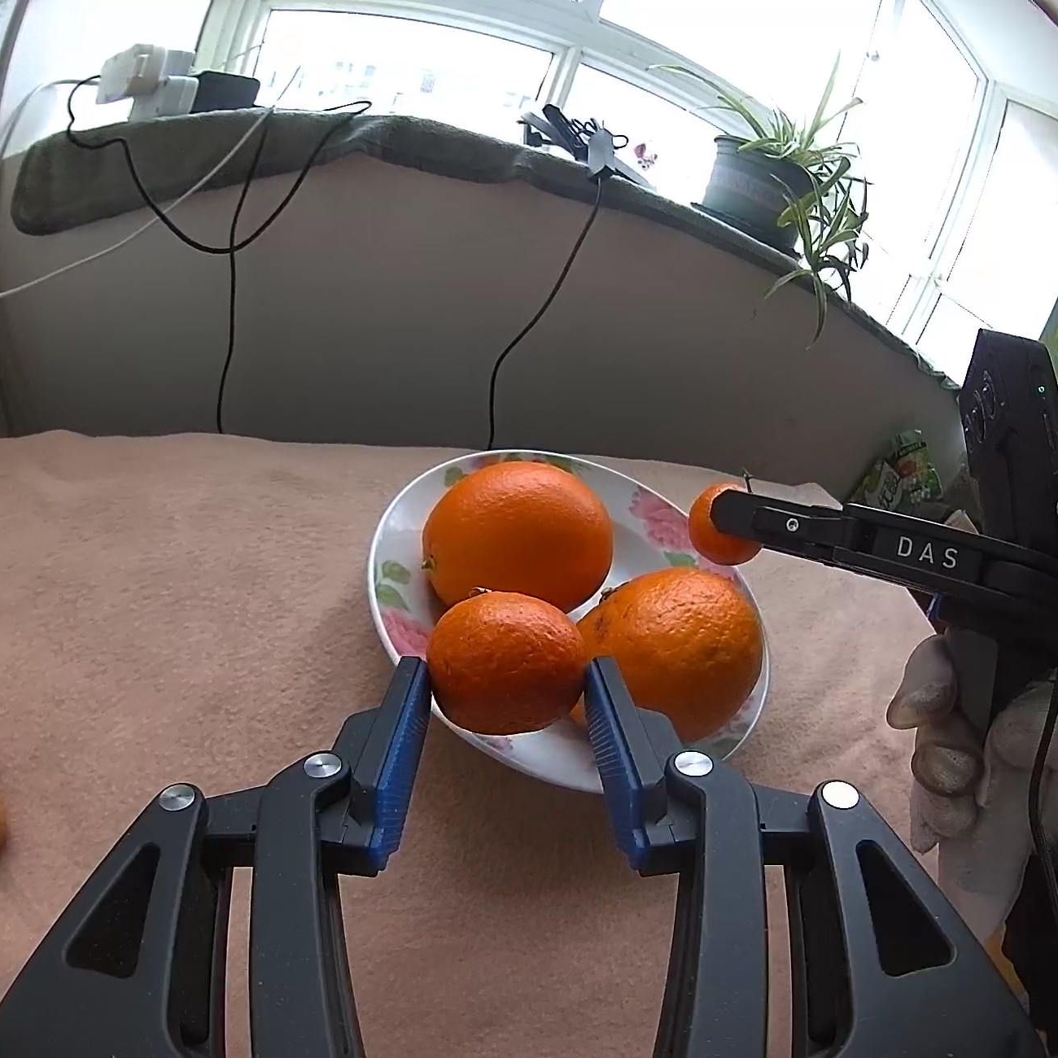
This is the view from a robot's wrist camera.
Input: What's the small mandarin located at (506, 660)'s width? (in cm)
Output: 3.8
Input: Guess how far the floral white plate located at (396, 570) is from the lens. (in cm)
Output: 18.8
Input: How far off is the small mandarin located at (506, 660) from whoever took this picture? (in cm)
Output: 10.8
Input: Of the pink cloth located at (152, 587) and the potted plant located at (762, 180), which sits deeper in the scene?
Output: potted plant
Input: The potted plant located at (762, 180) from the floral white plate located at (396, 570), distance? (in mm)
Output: 542
